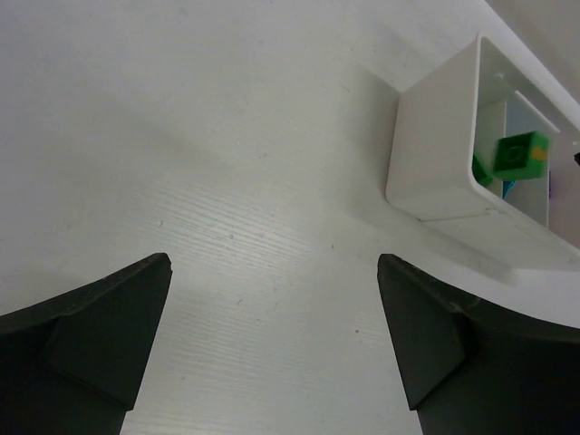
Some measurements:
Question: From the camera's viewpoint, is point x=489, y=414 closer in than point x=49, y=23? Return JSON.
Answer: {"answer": true}

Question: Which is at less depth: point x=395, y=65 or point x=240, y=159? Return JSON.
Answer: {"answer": "point x=240, y=159"}

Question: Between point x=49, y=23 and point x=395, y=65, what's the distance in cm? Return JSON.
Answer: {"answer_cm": 30.1}

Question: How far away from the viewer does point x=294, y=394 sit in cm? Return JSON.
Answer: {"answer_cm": 25.7}

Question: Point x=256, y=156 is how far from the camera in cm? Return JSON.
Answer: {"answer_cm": 26.5}

